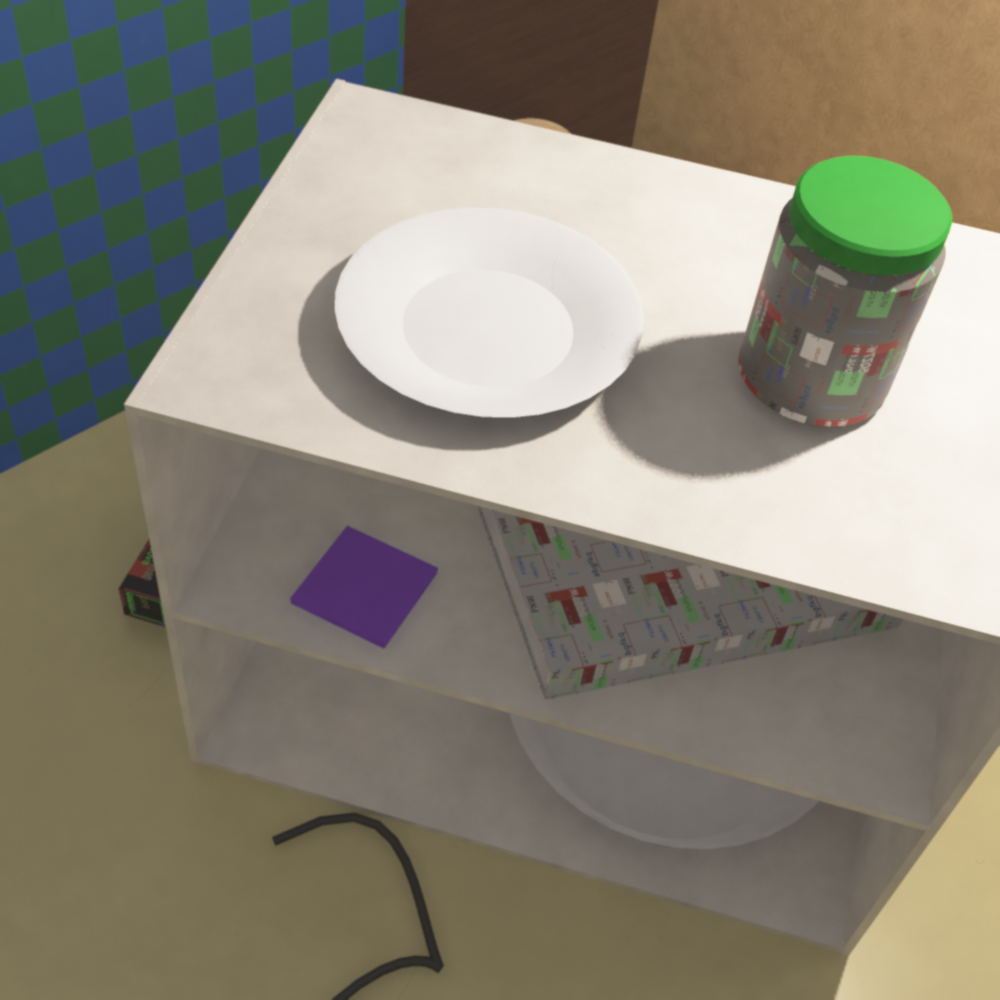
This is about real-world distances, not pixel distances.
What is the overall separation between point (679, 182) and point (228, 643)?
0.42m

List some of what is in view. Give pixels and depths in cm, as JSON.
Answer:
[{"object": "jar", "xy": [843, 289], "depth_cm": 61.8}]

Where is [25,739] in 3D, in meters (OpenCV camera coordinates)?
(-0.325, 0.164, 0.931)

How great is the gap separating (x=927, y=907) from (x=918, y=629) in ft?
0.68

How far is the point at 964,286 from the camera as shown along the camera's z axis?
773 millimetres

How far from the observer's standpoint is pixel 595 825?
3.011 ft

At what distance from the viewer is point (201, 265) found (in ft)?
5.05

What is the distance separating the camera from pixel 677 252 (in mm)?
772

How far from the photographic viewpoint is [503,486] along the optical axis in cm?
64.9

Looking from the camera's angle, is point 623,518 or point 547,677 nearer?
point 623,518

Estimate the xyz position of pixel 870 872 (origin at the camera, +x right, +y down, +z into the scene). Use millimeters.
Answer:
(233, 234, 855)

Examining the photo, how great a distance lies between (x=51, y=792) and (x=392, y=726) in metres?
0.23

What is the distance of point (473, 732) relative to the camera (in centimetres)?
95.6

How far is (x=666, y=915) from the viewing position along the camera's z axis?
887 millimetres

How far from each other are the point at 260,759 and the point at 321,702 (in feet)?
0.20

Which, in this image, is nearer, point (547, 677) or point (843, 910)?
point (547, 677)

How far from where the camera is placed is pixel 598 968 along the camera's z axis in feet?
2.82

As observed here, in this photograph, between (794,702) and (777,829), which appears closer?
(794,702)
